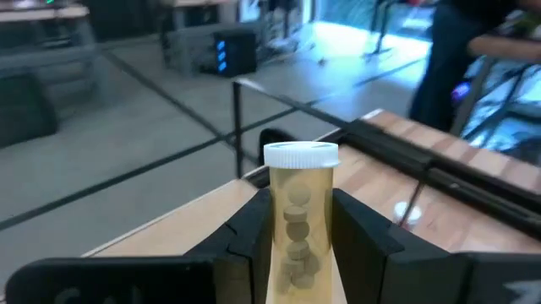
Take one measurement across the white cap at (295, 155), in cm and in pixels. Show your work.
True size ≈ 2.7 cm
Edges: (264, 155), (337, 155)
Apparent size = 337 − 264 = 73 px
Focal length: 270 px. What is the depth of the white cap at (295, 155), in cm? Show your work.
Depth = focal length × true size ÷ apparent size = 270 × 2.7 ÷ 73 = 10.0 cm
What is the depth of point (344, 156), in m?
0.487
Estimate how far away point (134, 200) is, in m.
1.530
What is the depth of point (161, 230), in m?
0.287
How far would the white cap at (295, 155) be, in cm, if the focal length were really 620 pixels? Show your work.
Depth = focal length × true size ÷ apparent size = 620 × 2.7 ÷ 73 = 22.9 cm
